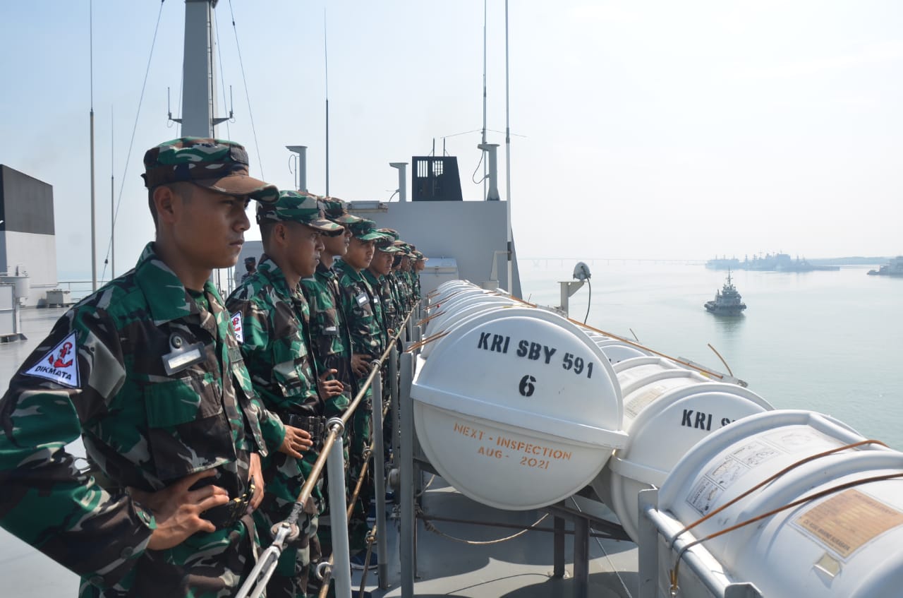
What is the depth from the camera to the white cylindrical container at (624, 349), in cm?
432.8
